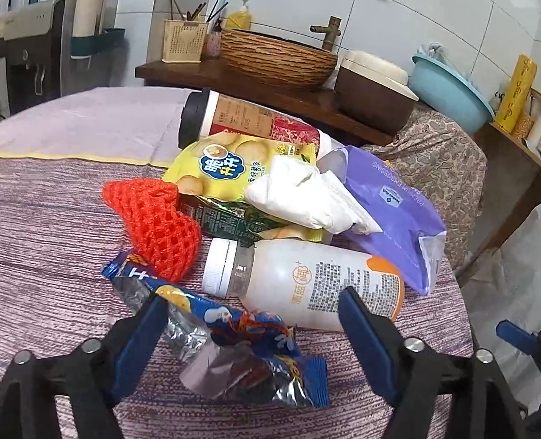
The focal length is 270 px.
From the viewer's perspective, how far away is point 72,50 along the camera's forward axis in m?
0.48

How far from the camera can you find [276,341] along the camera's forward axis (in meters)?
0.11

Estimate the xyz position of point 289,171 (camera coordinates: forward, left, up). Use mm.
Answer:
(185, -13, 33)

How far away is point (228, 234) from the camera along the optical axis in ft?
0.72

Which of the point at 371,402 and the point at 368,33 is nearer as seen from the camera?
the point at 371,402

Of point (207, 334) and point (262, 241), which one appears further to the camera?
point (262, 241)

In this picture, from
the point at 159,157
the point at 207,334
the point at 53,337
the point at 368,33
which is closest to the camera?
the point at 207,334

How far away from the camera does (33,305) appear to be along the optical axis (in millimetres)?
131

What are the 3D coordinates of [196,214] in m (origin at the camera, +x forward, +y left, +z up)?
(0.212, 0.060, 0.004)

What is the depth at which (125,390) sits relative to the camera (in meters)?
0.06

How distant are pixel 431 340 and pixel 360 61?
623 mm

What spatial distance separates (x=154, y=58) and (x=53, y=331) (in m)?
0.90

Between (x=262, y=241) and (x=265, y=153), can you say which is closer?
(x=262, y=241)

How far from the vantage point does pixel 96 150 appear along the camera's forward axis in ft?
0.92

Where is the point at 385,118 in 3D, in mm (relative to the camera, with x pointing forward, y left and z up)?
(628, -305, 265)

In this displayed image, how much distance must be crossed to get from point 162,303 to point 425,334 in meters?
0.24

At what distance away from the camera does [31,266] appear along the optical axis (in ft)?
0.49

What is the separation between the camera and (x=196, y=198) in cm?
19.4

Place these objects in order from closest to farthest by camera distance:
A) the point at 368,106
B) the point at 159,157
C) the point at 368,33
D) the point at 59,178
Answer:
the point at 59,178 → the point at 159,157 → the point at 368,106 → the point at 368,33

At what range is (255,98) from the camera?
671 millimetres

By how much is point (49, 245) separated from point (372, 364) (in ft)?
0.80

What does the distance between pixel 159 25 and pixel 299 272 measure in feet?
3.01

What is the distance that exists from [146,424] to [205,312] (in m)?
0.10
